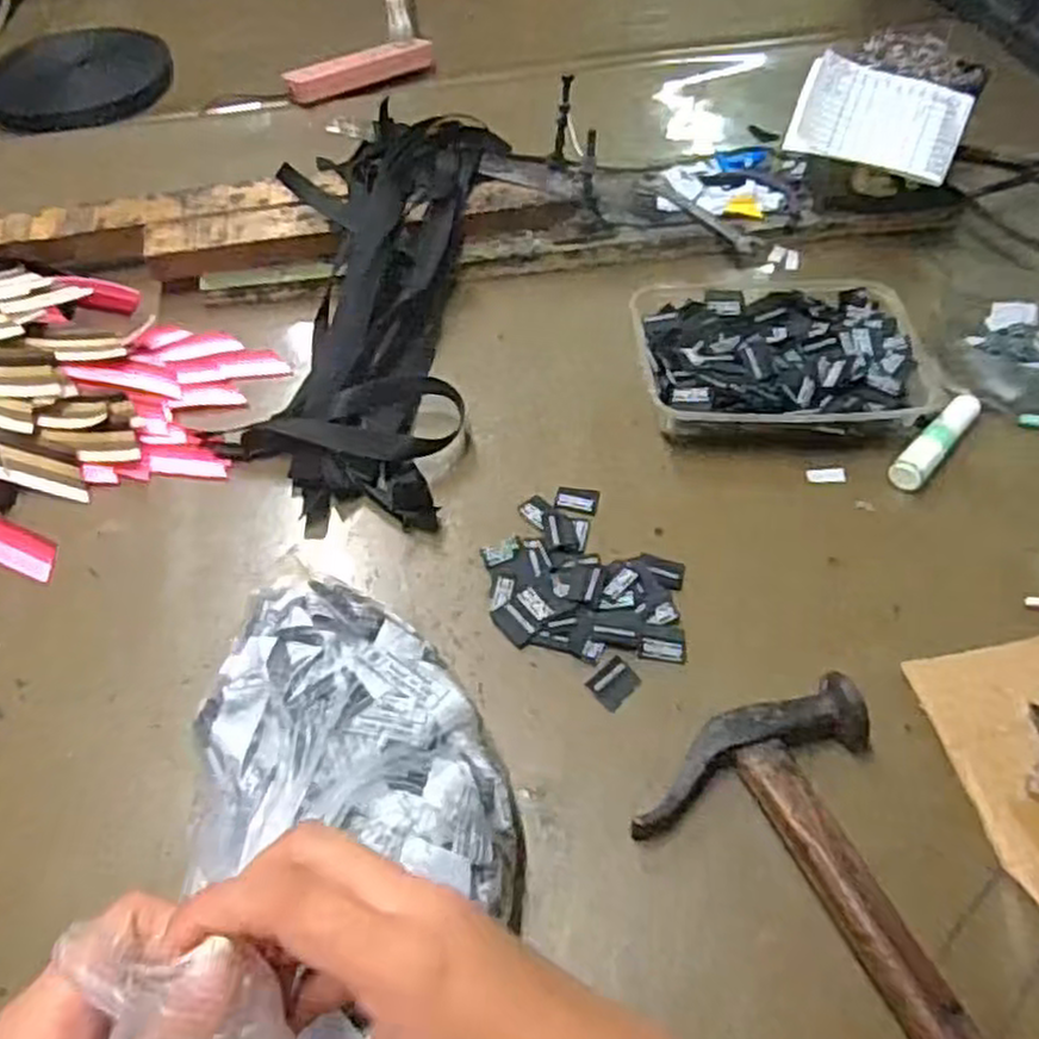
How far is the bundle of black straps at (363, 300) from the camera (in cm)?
56.9
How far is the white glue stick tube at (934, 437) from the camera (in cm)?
50.8
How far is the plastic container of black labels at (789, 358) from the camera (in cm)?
54.2
